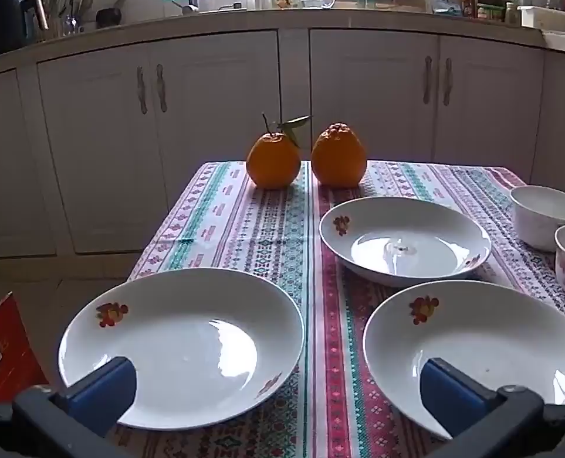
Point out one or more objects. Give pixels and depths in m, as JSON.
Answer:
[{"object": "near-middle plate", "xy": [489, 351], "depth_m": 0.314}]

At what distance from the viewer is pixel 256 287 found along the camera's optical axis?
363mm

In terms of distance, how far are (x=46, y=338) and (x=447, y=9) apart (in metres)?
1.827

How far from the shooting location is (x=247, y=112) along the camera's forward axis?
49.00 inches

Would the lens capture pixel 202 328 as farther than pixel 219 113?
No

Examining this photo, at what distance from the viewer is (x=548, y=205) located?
498 millimetres

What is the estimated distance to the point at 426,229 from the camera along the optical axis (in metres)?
0.496

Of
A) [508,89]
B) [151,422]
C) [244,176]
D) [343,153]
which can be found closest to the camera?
[151,422]

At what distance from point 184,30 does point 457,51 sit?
78.7cm

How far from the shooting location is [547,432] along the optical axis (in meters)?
0.076

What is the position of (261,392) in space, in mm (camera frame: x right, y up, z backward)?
(-13, -104, -265)

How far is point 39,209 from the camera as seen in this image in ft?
4.456

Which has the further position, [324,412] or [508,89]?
[508,89]

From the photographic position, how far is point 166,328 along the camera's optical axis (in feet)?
1.161

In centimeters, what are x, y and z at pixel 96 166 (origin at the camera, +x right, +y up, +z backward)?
(-59.0, 20.7, -130.0)

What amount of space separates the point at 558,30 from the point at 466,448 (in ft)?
4.918

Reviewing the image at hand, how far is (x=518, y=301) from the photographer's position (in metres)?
0.330

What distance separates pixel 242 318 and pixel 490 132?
120.3 cm
